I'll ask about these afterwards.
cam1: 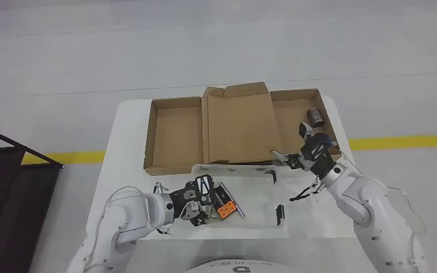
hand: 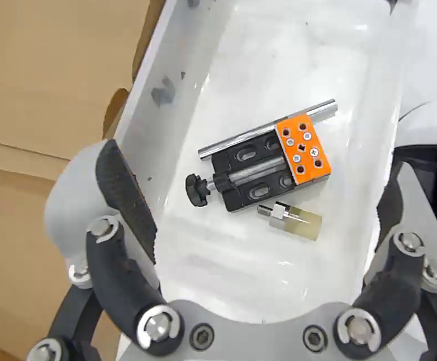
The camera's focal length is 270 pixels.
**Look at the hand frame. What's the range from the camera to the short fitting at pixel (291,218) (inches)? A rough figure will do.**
10

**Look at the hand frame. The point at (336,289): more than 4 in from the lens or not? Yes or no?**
Yes

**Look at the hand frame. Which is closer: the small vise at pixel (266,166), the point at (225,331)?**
point at (225,331)

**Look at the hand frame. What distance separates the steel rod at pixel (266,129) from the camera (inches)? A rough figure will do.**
11

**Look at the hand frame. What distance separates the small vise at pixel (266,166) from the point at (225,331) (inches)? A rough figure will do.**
8

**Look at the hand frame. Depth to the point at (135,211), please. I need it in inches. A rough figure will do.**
4

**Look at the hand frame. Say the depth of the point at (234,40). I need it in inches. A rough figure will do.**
12

